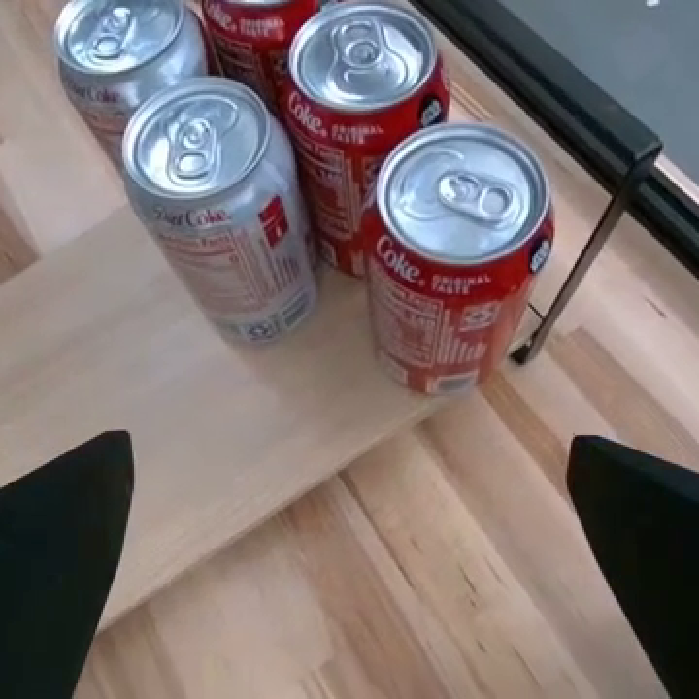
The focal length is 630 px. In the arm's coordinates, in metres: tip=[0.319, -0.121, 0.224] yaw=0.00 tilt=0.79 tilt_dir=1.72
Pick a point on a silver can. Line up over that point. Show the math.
Silver can: at (129, 41)
Where the gripper would land: (397, 569)
Gap right in the image: about -0.091 m
Gap up in the image: about 0.184 m
Image right, in the arm's axes = (cos(yaw), sin(yaw)) = (cos(0.00), sin(0.00)) = (1.000, 0.000)
Image up, in the arm's axes = (-sin(yaw), cos(yaw)) = (0.000, 1.000)
Move = gap right * image right + gap up * image up = -0.091 * (1.000, 0.000) + 0.184 * (0.000, 1.000) = (-0.091, 0.184) m
Goal = tip + move = (0.319, -0.121) + (-0.091, 0.184) = (0.228, 0.063) m
Length of the move = sqrt((-0.091)^2 + 0.184^2) = 0.205 m
Lined up before the move (within 0.02 m)? 0.205 >= 0.02, so no
